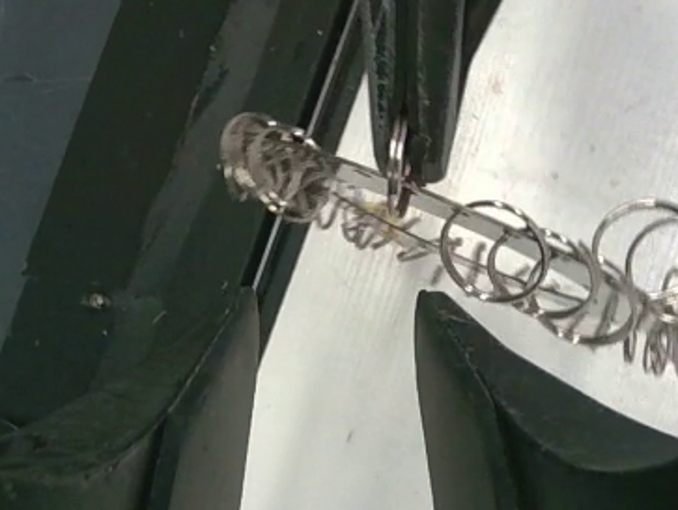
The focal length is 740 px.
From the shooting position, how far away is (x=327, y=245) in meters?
0.37

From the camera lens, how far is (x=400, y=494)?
1.147 ft

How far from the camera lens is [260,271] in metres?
0.38

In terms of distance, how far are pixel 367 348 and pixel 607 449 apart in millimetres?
292

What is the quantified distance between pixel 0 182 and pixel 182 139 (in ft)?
0.40

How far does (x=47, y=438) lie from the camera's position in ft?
0.26

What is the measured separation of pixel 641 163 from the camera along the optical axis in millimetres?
331

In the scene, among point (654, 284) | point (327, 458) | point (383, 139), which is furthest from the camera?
point (327, 458)

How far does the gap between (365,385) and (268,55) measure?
0.595ft

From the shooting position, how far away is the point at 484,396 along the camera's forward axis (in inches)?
3.54

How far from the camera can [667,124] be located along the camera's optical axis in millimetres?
328

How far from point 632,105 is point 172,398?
0.30m

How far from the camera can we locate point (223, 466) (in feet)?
0.37

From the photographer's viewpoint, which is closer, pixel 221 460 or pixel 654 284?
pixel 221 460

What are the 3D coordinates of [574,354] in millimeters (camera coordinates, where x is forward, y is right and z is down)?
(332, 106, 44)

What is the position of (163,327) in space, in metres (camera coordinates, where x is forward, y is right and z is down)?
(0.396, -0.093, 0.038)

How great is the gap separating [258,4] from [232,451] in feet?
1.06

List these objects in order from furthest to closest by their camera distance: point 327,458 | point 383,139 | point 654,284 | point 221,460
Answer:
1. point 327,458
2. point 654,284
3. point 383,139
4. point 221,460

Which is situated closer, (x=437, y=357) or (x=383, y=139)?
(x=437, y=357)

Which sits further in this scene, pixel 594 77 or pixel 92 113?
pixel 92 113

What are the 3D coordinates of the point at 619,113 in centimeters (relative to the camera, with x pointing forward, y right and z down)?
(33.5, 13.0, -6.6)

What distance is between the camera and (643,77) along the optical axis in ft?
1.09

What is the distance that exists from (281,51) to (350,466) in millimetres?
216
